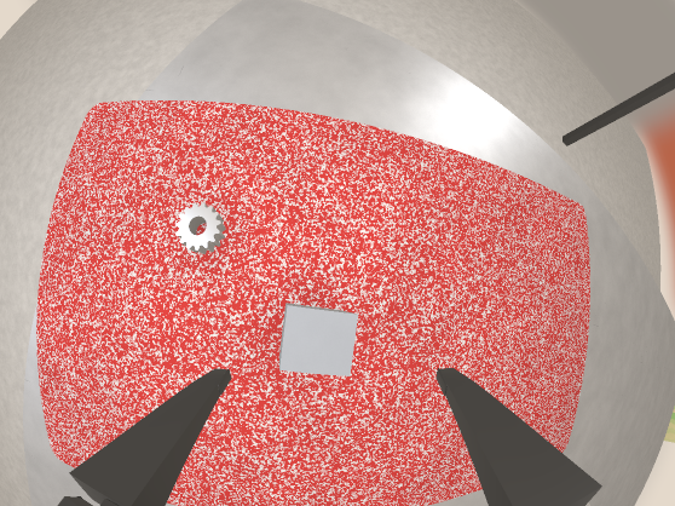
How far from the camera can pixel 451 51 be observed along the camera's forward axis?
5.062 feet

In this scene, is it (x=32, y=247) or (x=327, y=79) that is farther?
(x=32, y=247)

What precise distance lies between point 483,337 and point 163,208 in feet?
0.980

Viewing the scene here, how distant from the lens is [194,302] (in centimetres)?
18.8

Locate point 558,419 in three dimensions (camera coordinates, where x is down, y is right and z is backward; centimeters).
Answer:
(21.9, 28.7, -24.1)

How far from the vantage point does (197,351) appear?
0.183m

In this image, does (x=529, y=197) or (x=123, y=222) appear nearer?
(x=123, y=222)

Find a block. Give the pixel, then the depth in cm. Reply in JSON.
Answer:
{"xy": [317, 340], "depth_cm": 15.7}

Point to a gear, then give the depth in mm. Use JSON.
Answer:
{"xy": [192, 225], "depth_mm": 185}

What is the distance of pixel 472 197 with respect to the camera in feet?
0.821

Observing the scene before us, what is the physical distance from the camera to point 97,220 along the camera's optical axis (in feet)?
0.580

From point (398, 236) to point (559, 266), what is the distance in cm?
22.6

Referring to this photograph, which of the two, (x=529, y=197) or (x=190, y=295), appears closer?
(x=190, y=295)

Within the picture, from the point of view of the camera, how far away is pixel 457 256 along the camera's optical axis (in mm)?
237

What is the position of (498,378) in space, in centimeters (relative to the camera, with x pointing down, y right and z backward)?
(12.5, 16.0, -22.9)

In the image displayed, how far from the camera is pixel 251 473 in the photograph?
0.173m

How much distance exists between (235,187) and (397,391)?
209 mm

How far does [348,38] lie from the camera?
10.01 inches

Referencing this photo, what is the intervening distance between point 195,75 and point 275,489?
1.253ft
